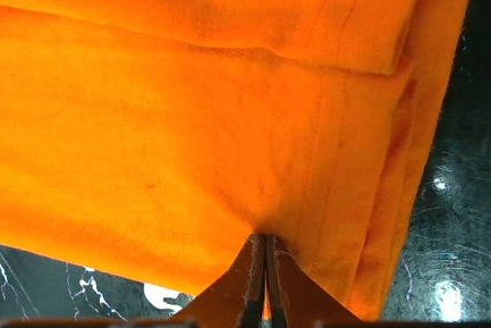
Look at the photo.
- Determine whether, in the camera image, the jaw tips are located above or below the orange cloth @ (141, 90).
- Below.
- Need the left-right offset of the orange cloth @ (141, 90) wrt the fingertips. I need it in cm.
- 3.8 centimeters to the left.
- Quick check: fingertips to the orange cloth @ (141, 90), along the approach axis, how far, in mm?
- 29 millimeters.
